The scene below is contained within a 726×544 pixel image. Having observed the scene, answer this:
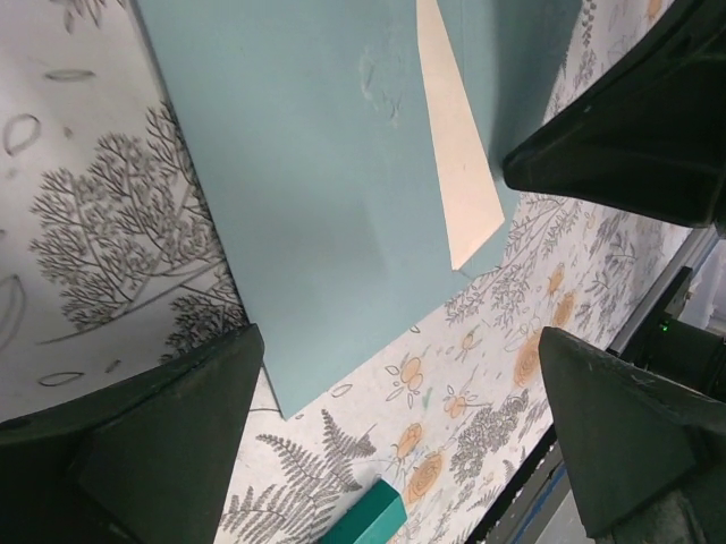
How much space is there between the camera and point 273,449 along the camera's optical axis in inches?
7.06

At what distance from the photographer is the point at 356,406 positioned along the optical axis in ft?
0.670

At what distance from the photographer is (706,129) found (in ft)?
0.520

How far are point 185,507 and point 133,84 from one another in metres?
0.092

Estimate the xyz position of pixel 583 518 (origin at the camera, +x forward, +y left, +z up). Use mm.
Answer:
(109, -52, -58)

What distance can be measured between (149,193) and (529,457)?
14.24 inches

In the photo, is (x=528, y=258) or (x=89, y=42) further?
(x=528, y=258)

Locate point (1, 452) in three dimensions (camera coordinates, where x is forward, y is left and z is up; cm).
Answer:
(5.8, 4.1, -2.1)

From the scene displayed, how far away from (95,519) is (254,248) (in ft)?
0.276

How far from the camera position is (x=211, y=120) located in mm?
126

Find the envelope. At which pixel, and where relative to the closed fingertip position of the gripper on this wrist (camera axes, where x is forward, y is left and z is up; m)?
(314, 192), offset (0.006, 0.025, 0.045)

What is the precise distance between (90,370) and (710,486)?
5.19 inches

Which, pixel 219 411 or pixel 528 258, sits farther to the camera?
pixel 528 258

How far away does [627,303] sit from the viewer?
42.8cm

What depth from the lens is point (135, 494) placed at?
0.278 ft

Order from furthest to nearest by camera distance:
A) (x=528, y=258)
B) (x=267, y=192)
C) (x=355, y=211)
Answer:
(x=528, y=258) > (x=355, y=211) > (x=267, y=192)

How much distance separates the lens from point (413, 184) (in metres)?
0.182

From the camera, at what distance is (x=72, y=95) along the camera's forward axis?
4.14 inches
